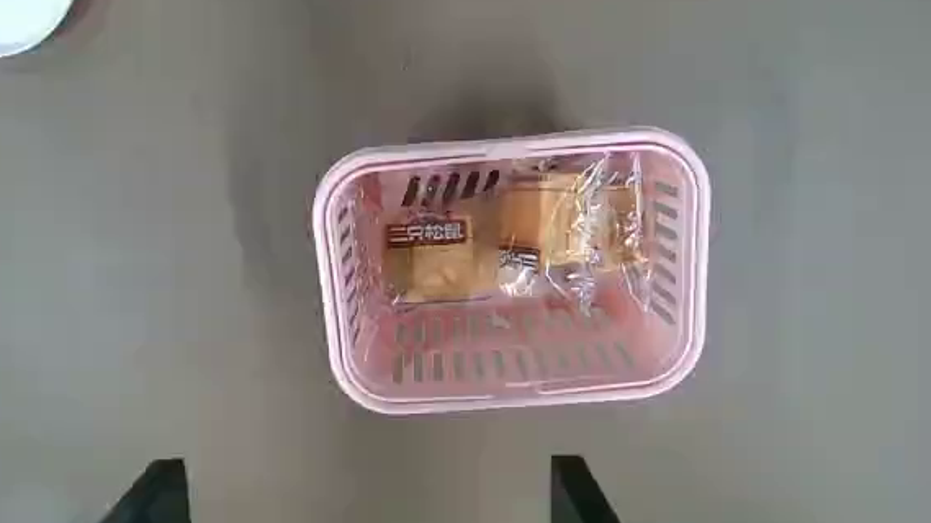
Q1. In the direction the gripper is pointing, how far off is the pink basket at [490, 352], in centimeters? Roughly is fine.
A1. 38 cm or so.

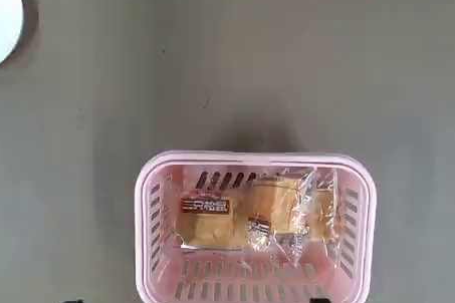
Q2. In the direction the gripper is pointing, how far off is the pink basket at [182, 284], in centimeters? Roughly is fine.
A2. 35 cm or so.

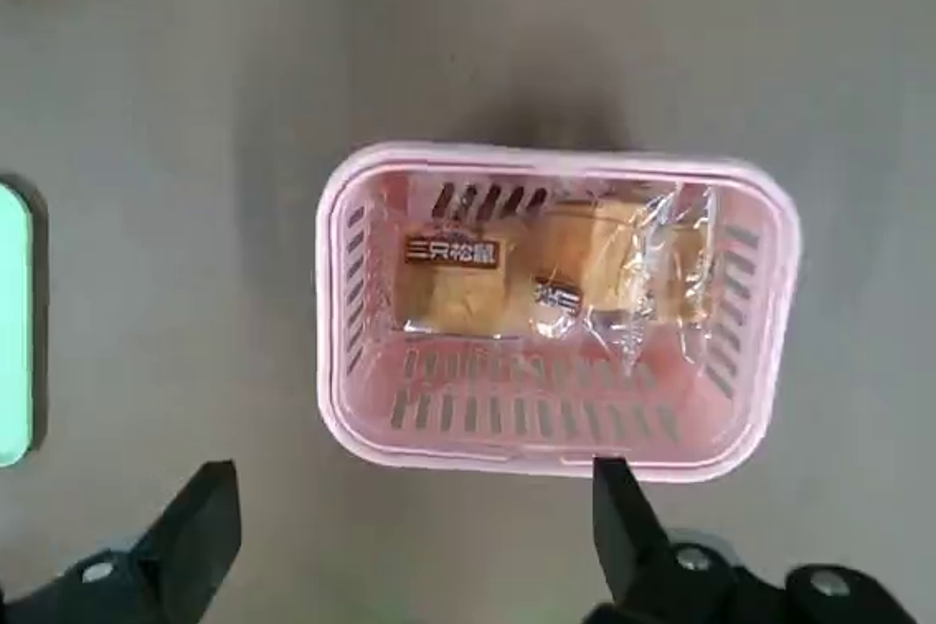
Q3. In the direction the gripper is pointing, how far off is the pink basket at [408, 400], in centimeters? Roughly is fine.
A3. 29 cm or so.

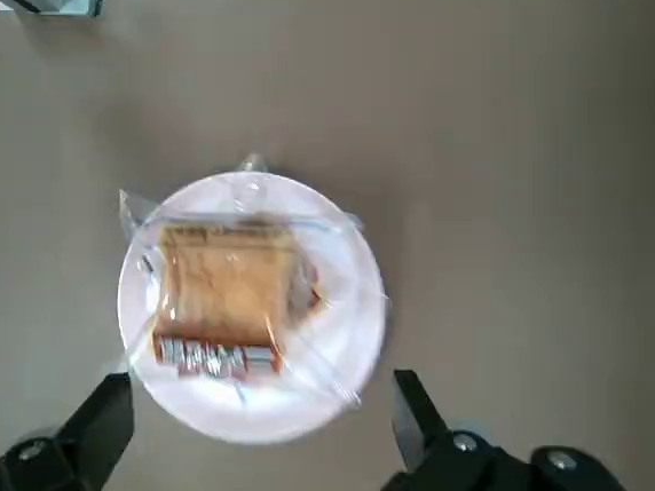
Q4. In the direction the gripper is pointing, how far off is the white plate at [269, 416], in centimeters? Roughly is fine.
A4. 14 cm or so.

